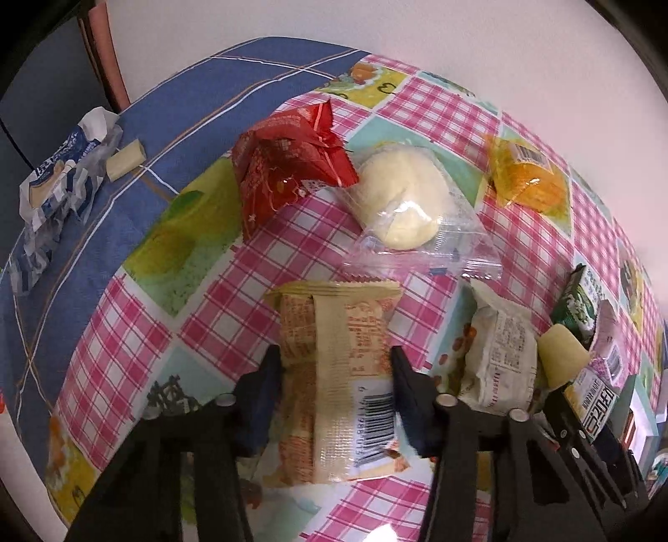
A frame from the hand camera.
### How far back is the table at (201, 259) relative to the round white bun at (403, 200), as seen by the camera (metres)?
Around 0.023 meters

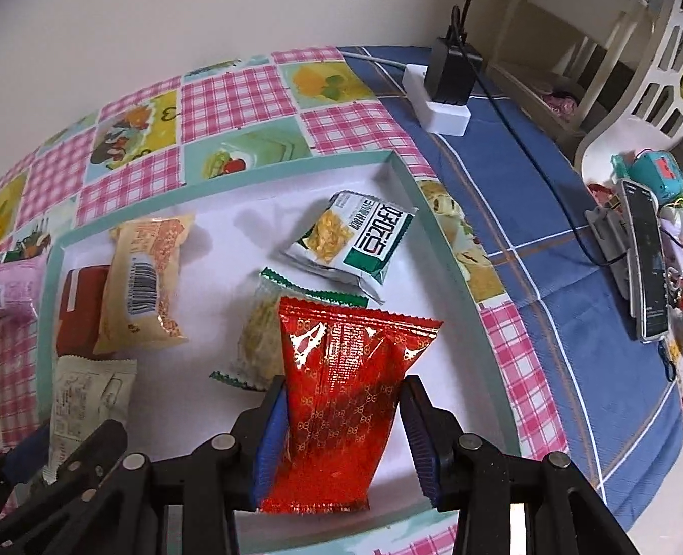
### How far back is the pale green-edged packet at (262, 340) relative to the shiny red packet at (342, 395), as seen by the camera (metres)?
Around 0.047 meters

